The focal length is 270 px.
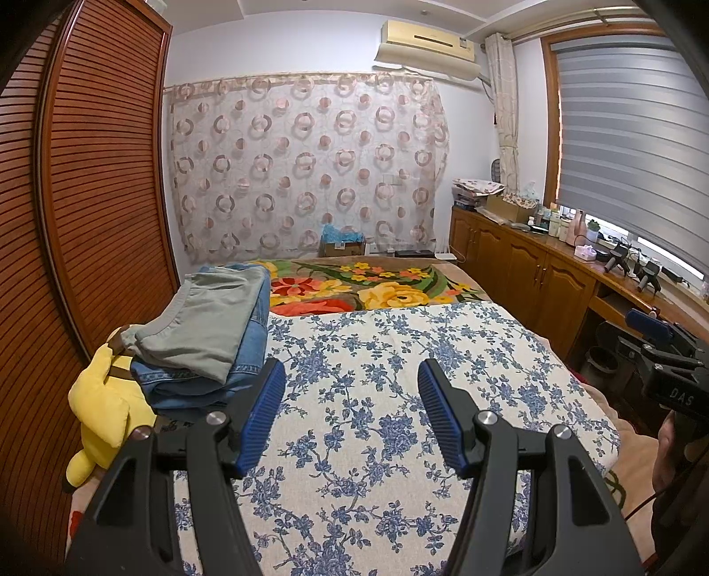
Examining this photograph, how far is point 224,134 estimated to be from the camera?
1.652 meters

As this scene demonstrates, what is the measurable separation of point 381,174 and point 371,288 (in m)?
1.201

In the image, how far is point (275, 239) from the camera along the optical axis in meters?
2.125

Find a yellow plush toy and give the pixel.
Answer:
(104, 406)

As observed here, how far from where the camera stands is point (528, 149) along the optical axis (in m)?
1.620

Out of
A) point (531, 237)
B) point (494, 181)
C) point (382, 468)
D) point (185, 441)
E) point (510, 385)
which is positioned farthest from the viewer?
point (494, 181)

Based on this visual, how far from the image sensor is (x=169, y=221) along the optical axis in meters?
1.804

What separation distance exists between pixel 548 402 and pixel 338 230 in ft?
6.651

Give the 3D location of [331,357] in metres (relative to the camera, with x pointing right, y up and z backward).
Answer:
(-0.034, -0.103, -0.433)

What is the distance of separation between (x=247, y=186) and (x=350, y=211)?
85.0cm

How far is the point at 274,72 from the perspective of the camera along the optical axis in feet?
4.920

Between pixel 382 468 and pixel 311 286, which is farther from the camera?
pixel 311 286

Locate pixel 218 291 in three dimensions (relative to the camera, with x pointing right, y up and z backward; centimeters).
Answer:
(-20.7, 0.4, -38.5)

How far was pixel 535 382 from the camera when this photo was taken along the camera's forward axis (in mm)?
364

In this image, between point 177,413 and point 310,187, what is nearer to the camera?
point 177,413

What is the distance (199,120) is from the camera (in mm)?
1541

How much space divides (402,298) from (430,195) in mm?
1343

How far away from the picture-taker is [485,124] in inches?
76.15
